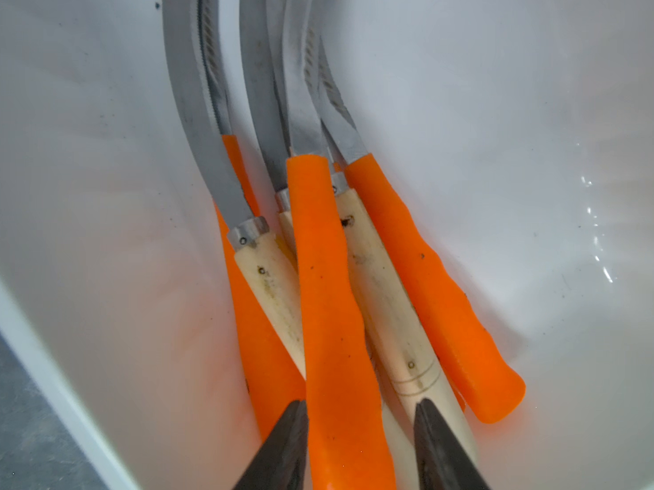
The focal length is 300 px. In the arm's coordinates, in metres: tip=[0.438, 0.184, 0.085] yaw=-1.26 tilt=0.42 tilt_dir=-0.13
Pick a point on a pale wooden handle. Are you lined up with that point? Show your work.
Pale wooden handle: pixel (394, 327)
Going straight down, the gripper lands at: (363, 417)
Gap right in the picture ≈ 0.018 m
Gap up in the picture ≈ 0.017 m
Picture right, in the arm's axes = (cos(yaw), sin(yaw)) = (cos(-1.26), sin(-1.26)) = (0.306, -0.952)
Picture up, in the arm's axes = (-sin(yaw), cos(yaw)) = (0.952, 0.306)
Move = gap right × picture right + gap up × picture up = 0.018 × (0.306, -0.952) + 0.017 × (0.952, 0.306) = (0.022, -0.012) m
New position = tip + move = (0.438, 0.184) + (0.022, -0.012) = (0.460, 0.172) m
Distance to move = √(0.022² + (-0.012)²) = 0.025 m
Lined up (within 0.02 m)? 0.025 ≥ 0.02, so no
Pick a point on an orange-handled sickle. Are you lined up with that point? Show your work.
Orange-handled sickle: pixel (491, 386)
Going straight down, the gripper lands at: (363, 417)
Gap right in the picture ≈ 0.077 m
Gap up in the picture ≈ -0.022 m (as if seen from straight overhead; perspective puts the point's pixel above the landing spot)
Picture right, in the arm's axes = (cos(yaw), sin(yaw)) = (cos(-1.26), sin(-1.26)) = (0.306, -0.952)
Picture up, in the arm's axes = (-sin(yaw), cos(yaw)) = (0.952, 0.306)
Move = gap right × picture right + gap up × picture up = 0.077 × (0.306, -0.952) + (-0.022) × (0.952, 0.306) = (0.003, -0.080) m
New position = tip + move = (0.438, 0.184) + (0.003, -0.080) = (0.441, 0.104) m
Distance to move = √(0.003² + (-0.080)²) = 0.080 m
Lined up (within 0.02 m)? 0.080 ≥ 0.02, so no
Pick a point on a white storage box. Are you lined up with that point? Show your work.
White storage box: pixel (574, 123)
Going straight down, the gripper lands at: (363, 417)
Gap right in the picture ≈ 0.126 m
Gap up in the picture ≈ 0.109 m
Picture right, in the arm's axes = (cos(yaw), sin(yaw)) = (cos(-1.26), sin(-1.26)) = (0.306, -0.952)
Picture up, in the arm's axes = (-sin(yaw), cos(yaw)) = (0.952, 0.306)
Move = gap right × picture right + gap up × picture up = 0.126 × (0.306, -0.952) + 0.109 × (0.952, 0.306) = (0.142, -0.087) m
New position = tip + move = (0.438, 0.184) + (0.142, -0.087) = (0.580, 0.097) m
Distance to move = √(0.142² + (-0.087)²) = 0.167 m
Lined up (within 0.02 m)? 0.167 ≥ 0.02, so no
